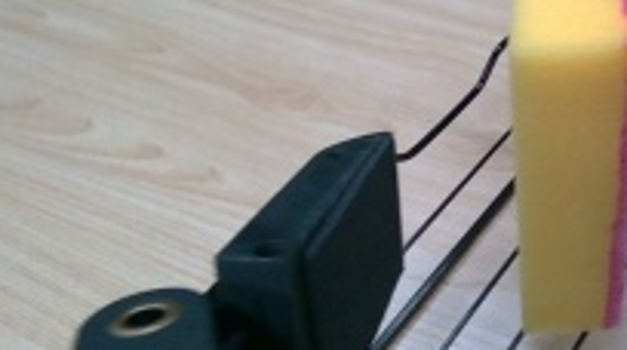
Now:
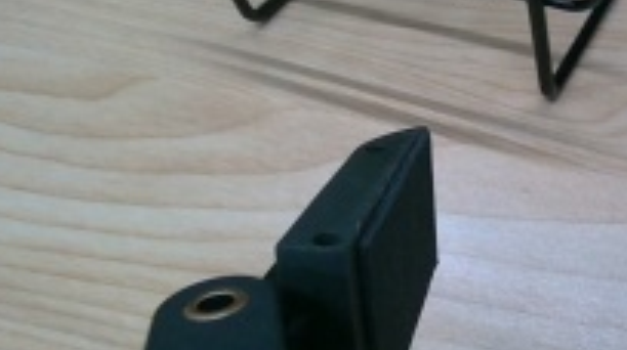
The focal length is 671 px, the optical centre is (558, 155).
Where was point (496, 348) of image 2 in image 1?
out of view
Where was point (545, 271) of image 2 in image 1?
out of view
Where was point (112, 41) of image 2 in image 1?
out of view
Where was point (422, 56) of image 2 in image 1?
out of view
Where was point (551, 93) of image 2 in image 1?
out of view
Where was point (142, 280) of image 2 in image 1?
out of view
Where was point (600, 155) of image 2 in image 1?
out of view
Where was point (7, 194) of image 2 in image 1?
out of view
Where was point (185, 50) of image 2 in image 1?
out of view
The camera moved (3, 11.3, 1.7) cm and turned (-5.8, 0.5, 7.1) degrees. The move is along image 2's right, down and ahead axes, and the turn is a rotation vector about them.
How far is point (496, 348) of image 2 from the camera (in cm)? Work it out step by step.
Same point in image 1: out of view, so can't triangulate
Depth by eye ≈ 14.1 cm
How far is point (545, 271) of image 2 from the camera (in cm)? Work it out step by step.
Same point in image 1: out of view, so can't triangulate
Depth by eye ≈ 15.2 cm
